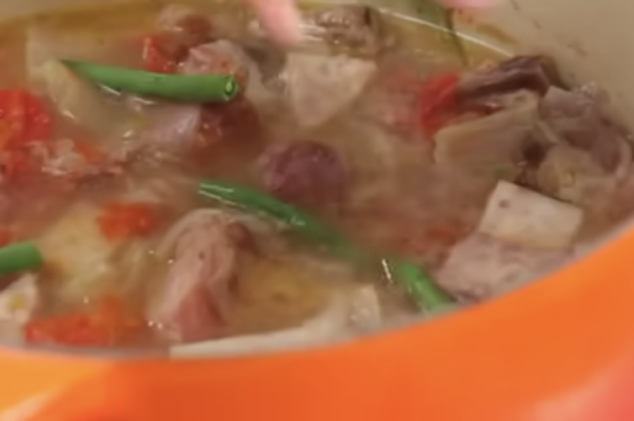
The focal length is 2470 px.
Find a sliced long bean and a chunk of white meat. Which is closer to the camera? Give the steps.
Sliced long bean: pixel (329, 238), depth: about 60.6 cm
Chunk of white meat: pixel (306, 333), depth: about 53.8 cm
Compare the depths: 53.8 < 60.6
Closer: chunk of white meat
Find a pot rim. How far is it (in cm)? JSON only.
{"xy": [129, 355], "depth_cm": 47.0}
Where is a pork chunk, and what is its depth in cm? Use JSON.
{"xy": [198, 275], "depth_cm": 57.8}
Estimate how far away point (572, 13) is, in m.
0.69
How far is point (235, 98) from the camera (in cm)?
66.6
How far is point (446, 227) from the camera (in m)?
0.61
